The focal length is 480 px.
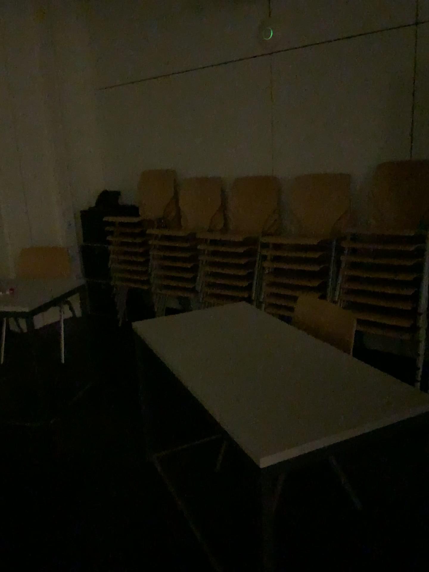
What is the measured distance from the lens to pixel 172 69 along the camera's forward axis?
4.02 meters

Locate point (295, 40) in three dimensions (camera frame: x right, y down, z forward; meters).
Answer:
(0.56, -1.64, 3.28)

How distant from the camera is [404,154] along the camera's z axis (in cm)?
299

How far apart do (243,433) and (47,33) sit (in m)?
4.26

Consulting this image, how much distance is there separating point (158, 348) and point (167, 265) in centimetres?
198

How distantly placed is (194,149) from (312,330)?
2468 mm

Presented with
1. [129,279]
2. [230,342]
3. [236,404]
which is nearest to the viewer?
[236,404]

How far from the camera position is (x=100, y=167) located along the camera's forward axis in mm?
4734

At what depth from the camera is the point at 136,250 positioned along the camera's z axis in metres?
3.97

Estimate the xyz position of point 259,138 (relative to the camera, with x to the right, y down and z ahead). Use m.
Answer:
(0.35, -1.07, 3.62)

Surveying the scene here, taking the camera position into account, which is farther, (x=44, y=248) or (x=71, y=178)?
(x=71, y=178)

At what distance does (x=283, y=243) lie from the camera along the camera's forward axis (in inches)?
123

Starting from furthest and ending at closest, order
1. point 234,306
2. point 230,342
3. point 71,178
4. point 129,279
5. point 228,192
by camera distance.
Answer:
1. point 71,178
2. point 129,279
3. point 228,192
4. point 234,306
5. point 230,342

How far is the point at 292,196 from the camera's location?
11.5 feet

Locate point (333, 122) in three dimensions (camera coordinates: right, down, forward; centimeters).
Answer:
(81, -106, 323)

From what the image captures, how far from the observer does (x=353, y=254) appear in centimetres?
285

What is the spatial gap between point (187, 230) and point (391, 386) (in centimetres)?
260

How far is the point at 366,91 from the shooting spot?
305 cm

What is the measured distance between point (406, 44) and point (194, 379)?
8.01ft

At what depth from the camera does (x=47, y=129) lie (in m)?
4.33

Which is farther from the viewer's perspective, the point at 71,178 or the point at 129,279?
the point at 71,178

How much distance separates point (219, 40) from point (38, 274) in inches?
88.7

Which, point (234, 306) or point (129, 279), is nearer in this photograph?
point (234, 306)
